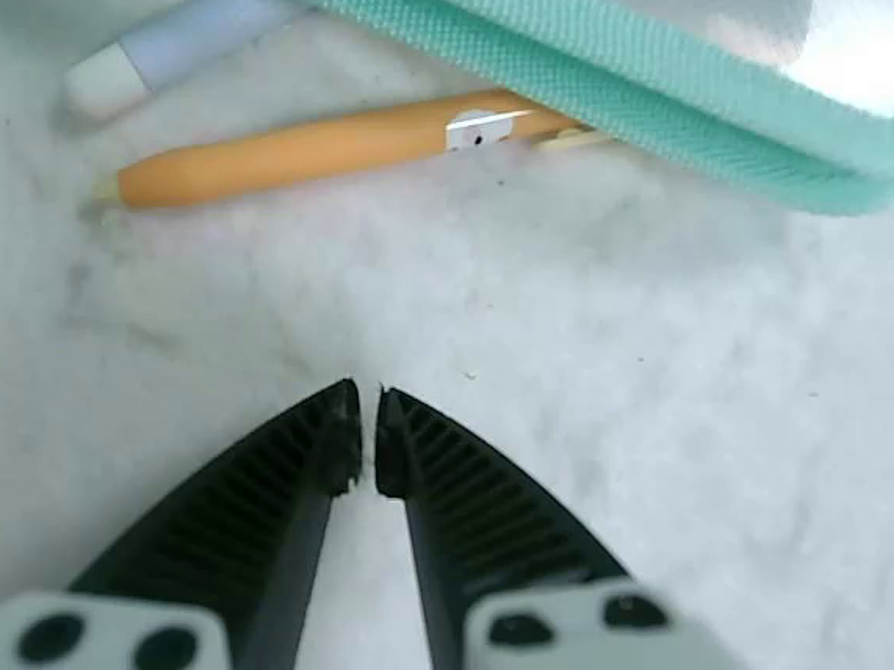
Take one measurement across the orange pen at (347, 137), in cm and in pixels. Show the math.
True span ≈ 1.1 cm
Opposite edges: (344, 116), (353, 173)
Span in the image = √((353 - 344)² + (173 - 116)²) = 58 px
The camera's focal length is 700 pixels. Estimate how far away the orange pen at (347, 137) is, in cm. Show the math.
Depth = focal length × true span / span in the image = 700 × 1.1 / 58 = 13.3 cm
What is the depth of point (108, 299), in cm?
14.0
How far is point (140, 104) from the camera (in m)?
0.14
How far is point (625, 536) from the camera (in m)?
0.14
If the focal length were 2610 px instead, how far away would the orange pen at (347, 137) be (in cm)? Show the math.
Depth = focal length × true span / span in the image = 2610 × 1.1 / 58 = 49.5 cm
